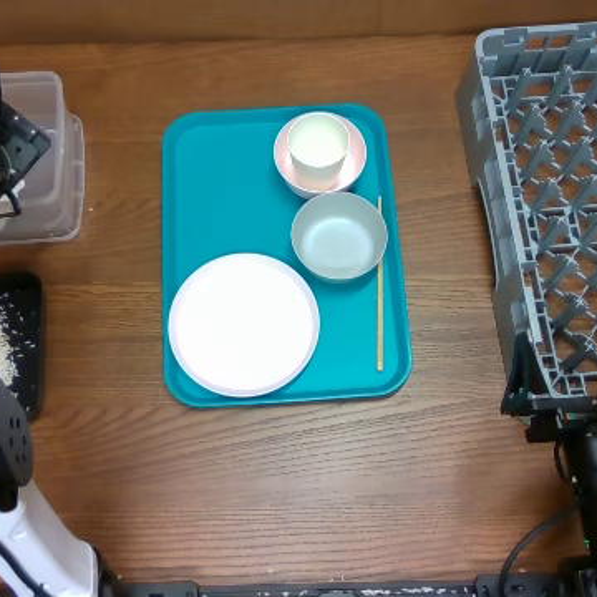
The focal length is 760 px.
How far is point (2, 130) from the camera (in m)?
0.770
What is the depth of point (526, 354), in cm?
71.9
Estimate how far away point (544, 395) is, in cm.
68.5
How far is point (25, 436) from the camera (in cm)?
53.3
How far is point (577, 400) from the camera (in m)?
0.686
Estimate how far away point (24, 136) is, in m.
0.795
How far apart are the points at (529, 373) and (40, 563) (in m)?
0.453
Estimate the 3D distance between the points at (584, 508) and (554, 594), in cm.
10.6
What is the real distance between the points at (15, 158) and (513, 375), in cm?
54.6
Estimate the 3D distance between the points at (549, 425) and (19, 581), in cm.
47.0
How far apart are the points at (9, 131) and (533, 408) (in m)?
0.582
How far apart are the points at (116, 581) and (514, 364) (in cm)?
43.6
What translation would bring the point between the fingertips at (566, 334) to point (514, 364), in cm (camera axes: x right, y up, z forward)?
-5.4, -2.9, -0.9
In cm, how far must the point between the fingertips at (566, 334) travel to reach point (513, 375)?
7.0
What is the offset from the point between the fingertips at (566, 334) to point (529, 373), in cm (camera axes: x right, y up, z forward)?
-5.2, -3.5, -4.9
